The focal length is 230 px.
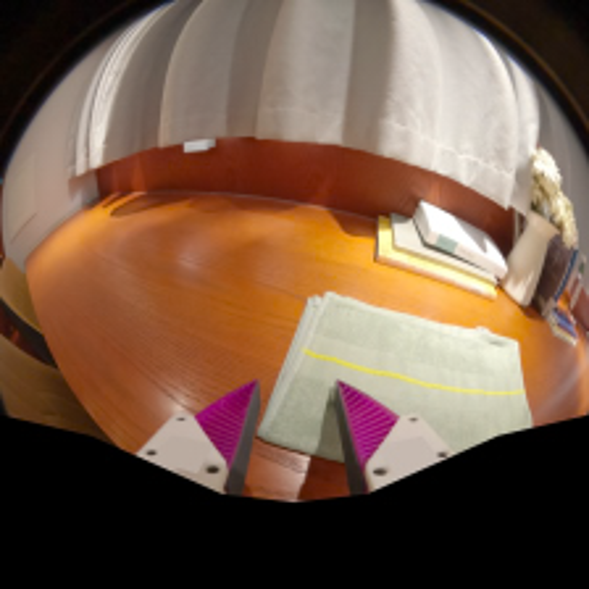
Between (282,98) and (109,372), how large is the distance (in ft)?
1.647

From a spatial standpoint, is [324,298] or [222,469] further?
[324,298]

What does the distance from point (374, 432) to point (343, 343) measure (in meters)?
0.154

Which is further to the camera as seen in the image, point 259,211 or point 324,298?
point 259,211

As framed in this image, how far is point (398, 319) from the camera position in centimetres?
27.2

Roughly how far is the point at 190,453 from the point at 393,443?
0.085m

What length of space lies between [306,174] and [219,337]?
46.4 centimetres

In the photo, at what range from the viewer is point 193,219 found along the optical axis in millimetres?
479

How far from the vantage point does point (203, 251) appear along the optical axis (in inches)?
14.80

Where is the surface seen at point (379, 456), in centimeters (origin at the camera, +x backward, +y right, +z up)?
(-7.0, 3.4, -6.5)

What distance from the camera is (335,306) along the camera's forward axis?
0.285 m

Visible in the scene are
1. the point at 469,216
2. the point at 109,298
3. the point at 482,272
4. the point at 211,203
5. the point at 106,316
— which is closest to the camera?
the point at 106,316

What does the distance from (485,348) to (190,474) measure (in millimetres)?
348

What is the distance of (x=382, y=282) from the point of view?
0.338 meters

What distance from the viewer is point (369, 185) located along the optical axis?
491 millimetres

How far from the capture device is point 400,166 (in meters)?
0.437

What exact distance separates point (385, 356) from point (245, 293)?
0.191 m

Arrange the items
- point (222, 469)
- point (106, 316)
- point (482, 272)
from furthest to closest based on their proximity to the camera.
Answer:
1. point (482, 272)
2. point (106, 316)
3. point (222, 469)

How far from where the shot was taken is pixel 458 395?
185 mm

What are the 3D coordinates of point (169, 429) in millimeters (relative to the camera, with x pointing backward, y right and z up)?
(-81, -59, -64)

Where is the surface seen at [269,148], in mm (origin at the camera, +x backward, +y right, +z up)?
(-511, -66, 378)

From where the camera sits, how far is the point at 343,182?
510 mm

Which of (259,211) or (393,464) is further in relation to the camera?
(259,211)
